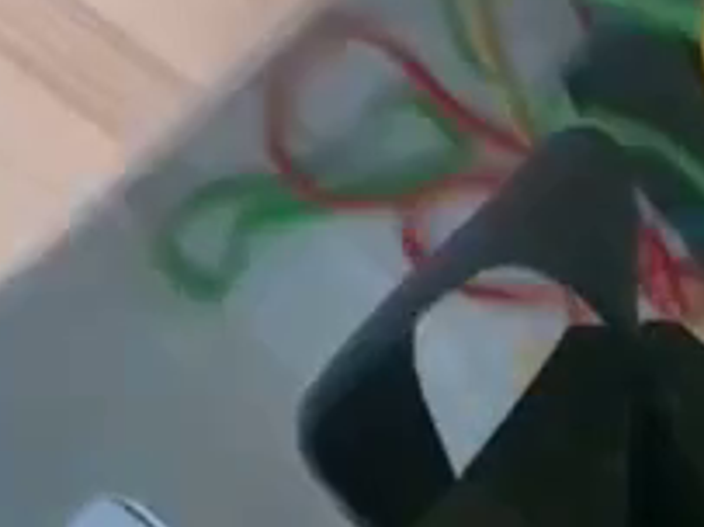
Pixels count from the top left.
Between point <684, 164> and point <213, 32>, the one that lies farther from the camera is point <213, 32>.
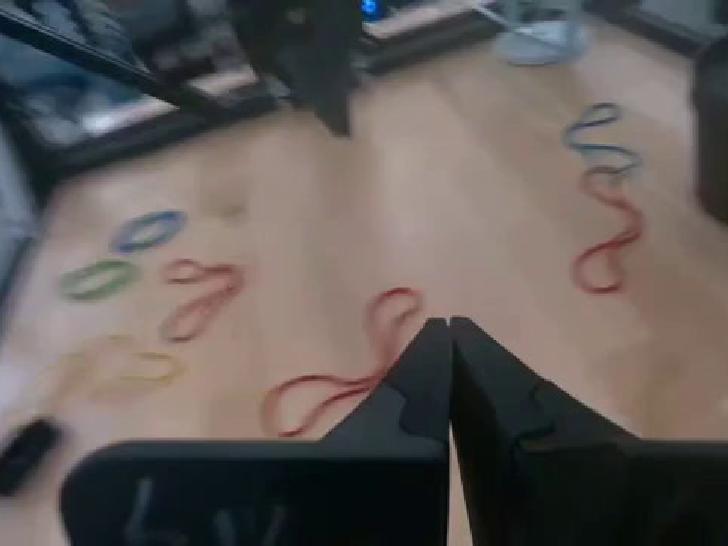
Between point <12, 59> and point <516, 451>, the one that lies farther from the camera is point <12, 59>.
